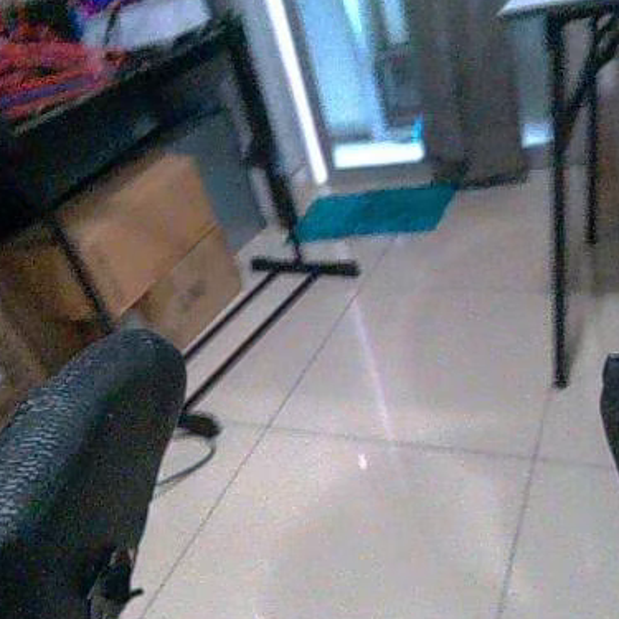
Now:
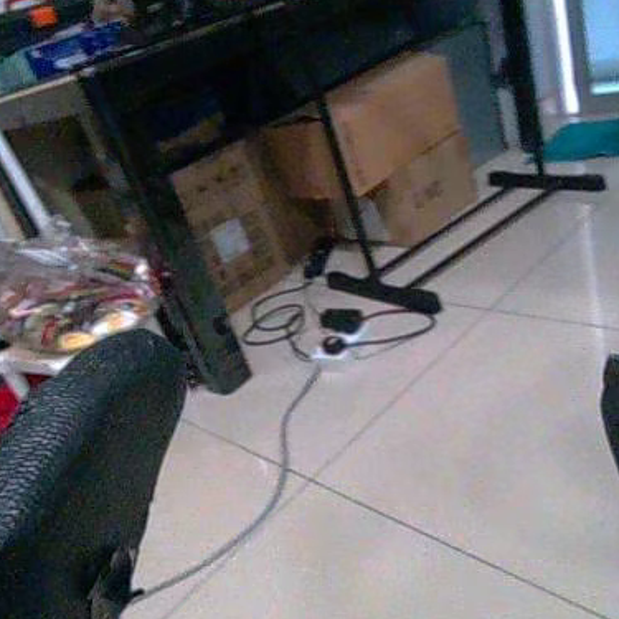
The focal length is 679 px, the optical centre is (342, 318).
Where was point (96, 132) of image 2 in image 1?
out of view
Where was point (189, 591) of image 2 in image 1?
out of view
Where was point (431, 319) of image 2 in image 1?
[211, 445]
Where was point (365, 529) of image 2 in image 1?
out of view
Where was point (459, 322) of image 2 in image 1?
[241, 444]
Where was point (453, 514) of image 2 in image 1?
out of view
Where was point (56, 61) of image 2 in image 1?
out of view
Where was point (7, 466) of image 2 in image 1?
on the gripper
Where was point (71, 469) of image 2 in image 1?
on the gripper
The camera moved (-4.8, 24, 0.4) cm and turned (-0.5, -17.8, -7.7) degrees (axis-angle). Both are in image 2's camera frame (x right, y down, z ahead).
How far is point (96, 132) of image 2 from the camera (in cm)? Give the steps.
In image 1: out of view, so can't triangulate
Depth: about 119.7 cm
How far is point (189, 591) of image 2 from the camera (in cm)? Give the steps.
In image 1: out of view, so can't triangulate
Depth: about 99.3 cm
